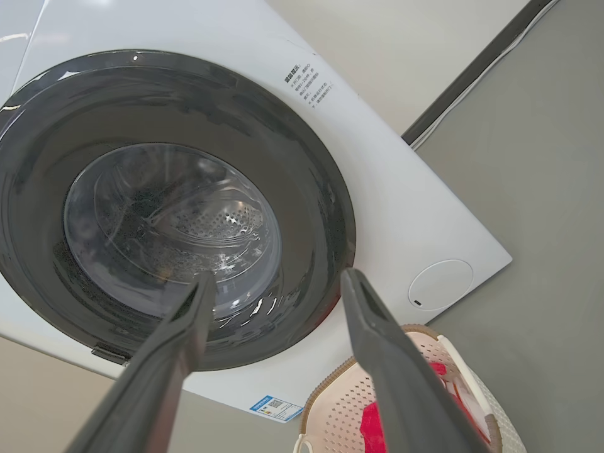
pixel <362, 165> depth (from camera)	38 cm
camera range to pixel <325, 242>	40 cm
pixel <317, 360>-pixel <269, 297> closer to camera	pixel <269, 297>
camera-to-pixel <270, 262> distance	46 cm
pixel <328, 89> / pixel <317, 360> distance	48 cm
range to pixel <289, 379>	62 cm
